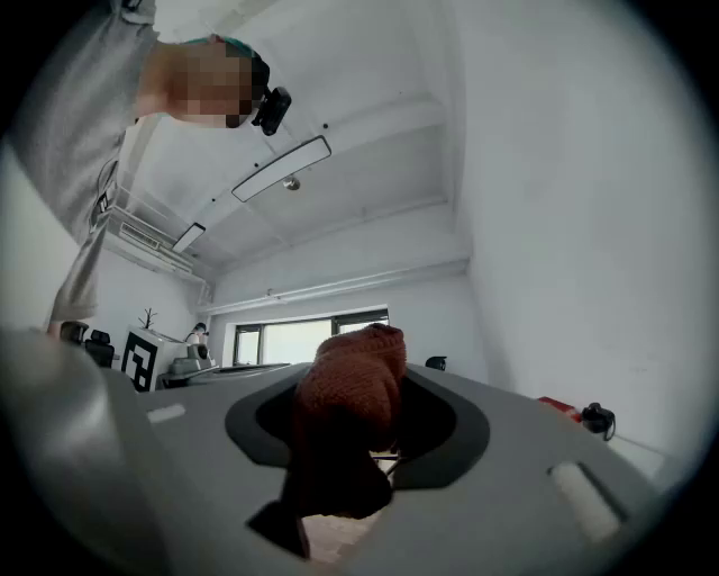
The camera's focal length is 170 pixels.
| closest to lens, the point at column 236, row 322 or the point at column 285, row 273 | point at column 285, row 273 |
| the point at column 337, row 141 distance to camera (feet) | 5.3 |
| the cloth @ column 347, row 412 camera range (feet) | 0.2 |
